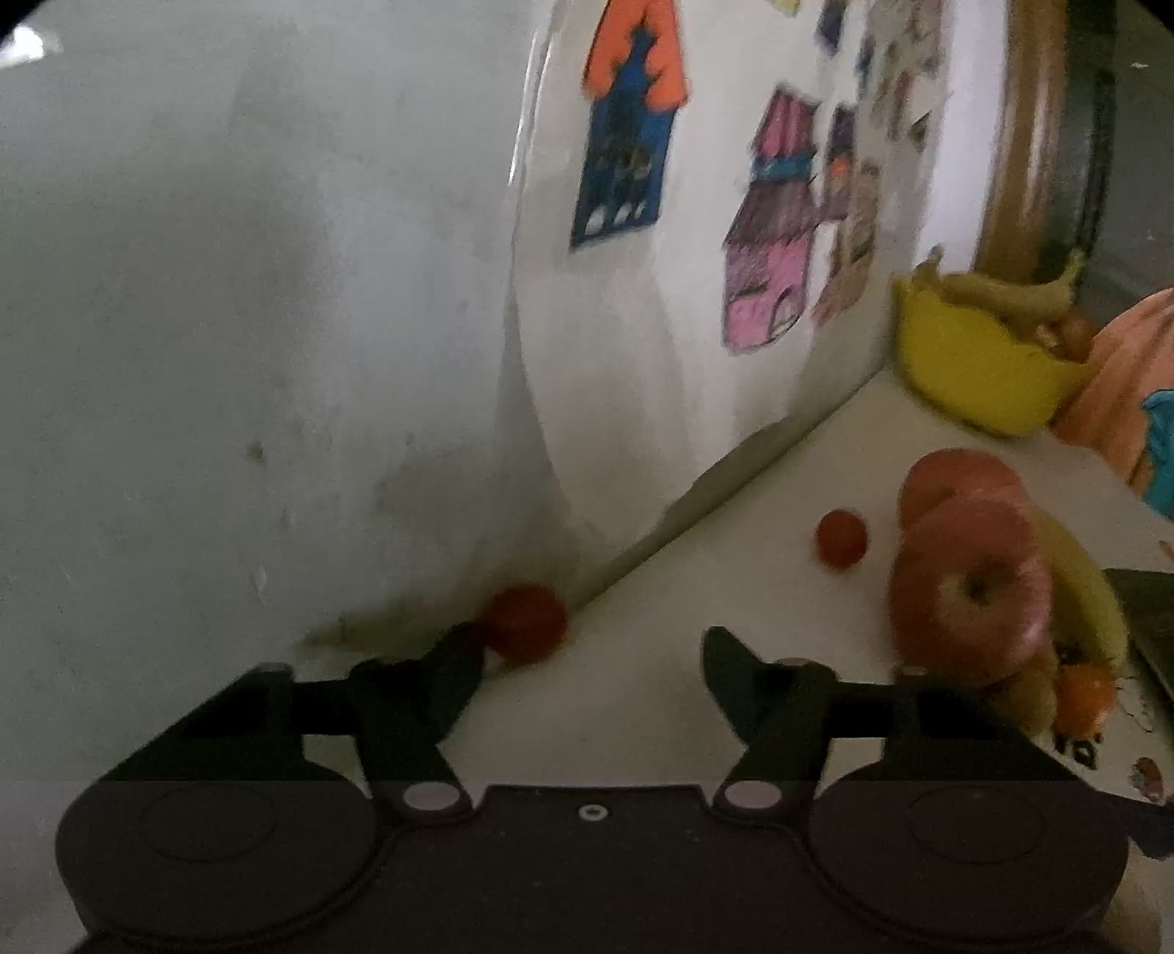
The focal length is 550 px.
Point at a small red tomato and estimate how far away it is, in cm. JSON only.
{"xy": [524, 622], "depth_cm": 15.9}
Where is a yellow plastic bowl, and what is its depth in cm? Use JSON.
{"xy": [968, 368], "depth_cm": 37.3}
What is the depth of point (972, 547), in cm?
15.7
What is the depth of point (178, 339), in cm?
6.6
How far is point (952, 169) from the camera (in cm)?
43.2
